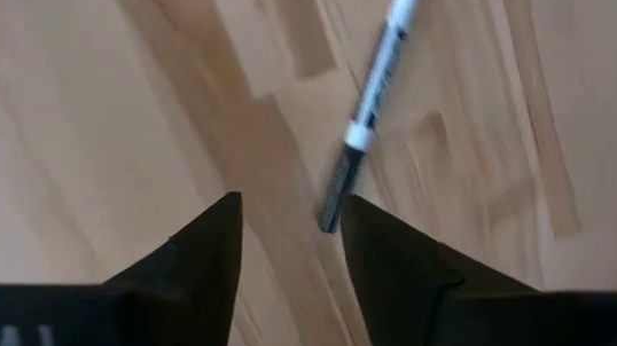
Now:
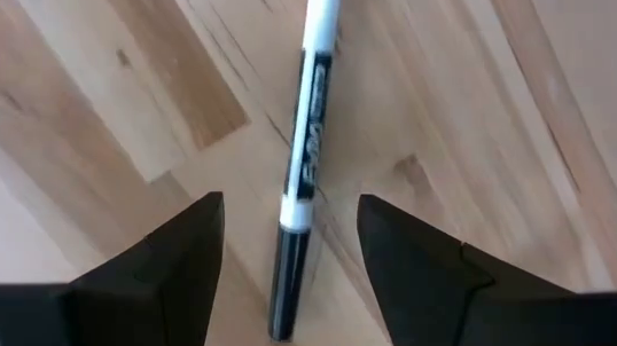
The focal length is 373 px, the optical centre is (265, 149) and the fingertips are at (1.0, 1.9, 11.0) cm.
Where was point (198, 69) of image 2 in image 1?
[310, 22]
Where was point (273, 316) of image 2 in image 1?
[324, 215]
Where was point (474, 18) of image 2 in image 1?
[494, 22]
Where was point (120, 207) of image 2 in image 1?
[232, 116]
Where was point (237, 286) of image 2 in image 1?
[301, 191]
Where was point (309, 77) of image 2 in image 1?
[389, 42]
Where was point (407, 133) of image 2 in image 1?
[440, 97]
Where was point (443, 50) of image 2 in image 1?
[472, 44]
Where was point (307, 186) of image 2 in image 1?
[372, 116]
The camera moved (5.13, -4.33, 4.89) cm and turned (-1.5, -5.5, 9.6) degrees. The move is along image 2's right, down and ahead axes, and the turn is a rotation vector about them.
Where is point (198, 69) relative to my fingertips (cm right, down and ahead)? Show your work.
Match in image 1: (310, 22)
Lens distortion: small
Without the rotation = (310, 22) rotated by (1.5, 5.5, -9.6) degrees = (324, 0)
Disparity in x = 324 - 198 = 126 px
Pixels from centre = 324 - 265 = 59 px
Depth = (focal length · move right - pixels from centre · move ahead) / disparity = (373 · 5.13 - 59 · 4.89) / 126 = (1913.49 - 288.51) / 126 = 1624.98 / 126 = 12.9 cm
Right of the camera = (x - centre x) · depth / focal length = (198 - 265) · 12.9 / 373 = -2.3 cm
Down from the camera = (y - centre y) · depth / focal length = (69 - 149) · 12.9 / 373 = -2.8 cm
From the fingertips = (right, down, depth) - fingertips = (-2.3, -2.8, 12.9) - (1.0, 1.9, 11.0) = (-3.3, -4.7, 1.9) cm
Between the fingers? no
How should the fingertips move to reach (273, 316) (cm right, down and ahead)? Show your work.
Match in image 1: (324, 215)
Lens distortion: small
Without the rotation = (324, 215) rotated by (1.5, 5.5, -9.6) degrees = (371, 192)
Disparity in y = 192 - 316 = -124 px
Pixels from centre = 192 - 149 = 43 px
Depth = (focal length · move down - pixels from centre · move ahead) / disparity = (373 · (-4.33) - 43 · 4.89) / (-124) = (-1615.09 - 210.27) / (-124) = -1825.36 / (-124) = 14.7 cm
Right of the camera = (x - centre x) · depth / focal length = (273 - 265) · 14.7 / 373 = 0.3 cm
Down from the camera = (y - centre y) · depth / focal length = (316 - 149) · 14.7 / 373 = 6.6 cm
From the fingertips = (right, down, depth) - fingertips = (0.3, 6.6, 14.7) - (1.0, 1.9, 11.0) = (-0.7, 4.7, 3.7) cm
Between the fingers? no
